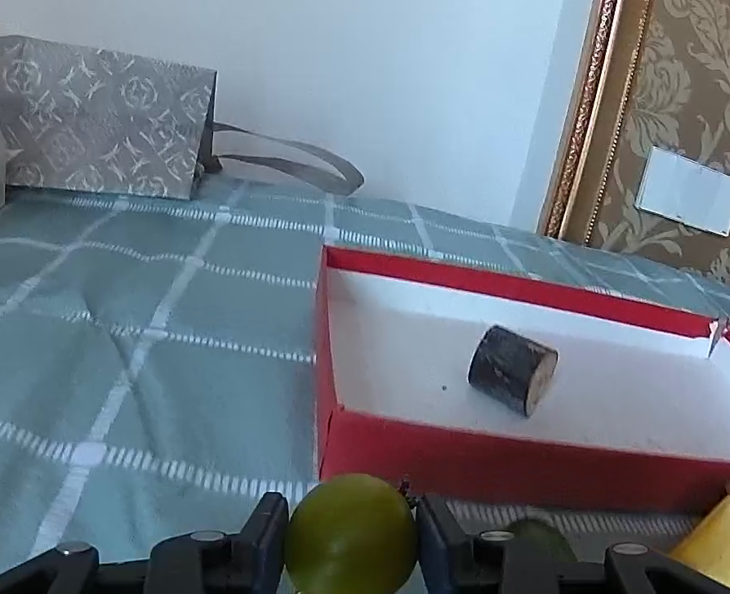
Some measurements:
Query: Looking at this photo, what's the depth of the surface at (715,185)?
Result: ~0.77 m
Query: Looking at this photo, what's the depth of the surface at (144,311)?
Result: ~0.32 m
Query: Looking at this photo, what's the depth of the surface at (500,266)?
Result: ~0.54 m
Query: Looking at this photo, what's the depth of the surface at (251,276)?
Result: ~0.40 m
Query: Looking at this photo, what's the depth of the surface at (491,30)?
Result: ~0.77 m
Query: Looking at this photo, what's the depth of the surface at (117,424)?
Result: ~0.23 m
